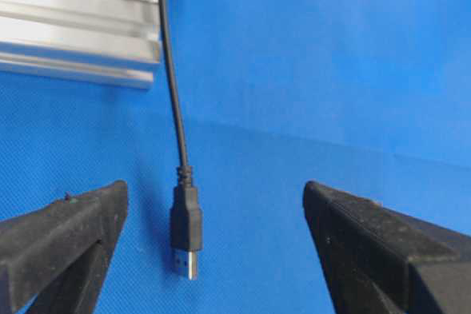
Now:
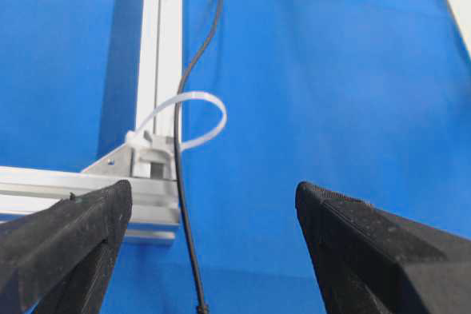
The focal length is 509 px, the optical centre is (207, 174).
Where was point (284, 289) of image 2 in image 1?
[283, 152]
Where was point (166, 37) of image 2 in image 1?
out of view
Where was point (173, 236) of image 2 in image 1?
[152, 78]
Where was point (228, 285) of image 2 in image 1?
[217, 143]
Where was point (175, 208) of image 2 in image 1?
[155, 41]
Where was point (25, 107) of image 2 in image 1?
out of view
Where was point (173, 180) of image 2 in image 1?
[154, 5]
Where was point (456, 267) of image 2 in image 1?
on the gripper
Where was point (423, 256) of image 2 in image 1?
on the gripper
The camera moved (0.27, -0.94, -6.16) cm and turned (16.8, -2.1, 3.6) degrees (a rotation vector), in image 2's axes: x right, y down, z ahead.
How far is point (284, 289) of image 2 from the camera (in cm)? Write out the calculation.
Same point in image 1: (283, 152)
Lens distortion: small
Corrected for the turn = (283, 152) rotated by (-16.8, 2.1, -3.6) degrees = (308, 299)
Shift in x = 308 - 284 = 24 px
Pixels from centre = 308 - 207 = 101 px
Depth = (focal length * move right - pixels from centre * move ahead) / shift = (509 * 0.27 - 101 * (-6.16)) / 24 = (137.43 - (-622.16)) / 24 = 759.59 / 24 = 31.6 cm
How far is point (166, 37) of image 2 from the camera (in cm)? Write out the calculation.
Same point in image 1: out of view, so can't triangulate
Depth by eye ~ 37.2 cm
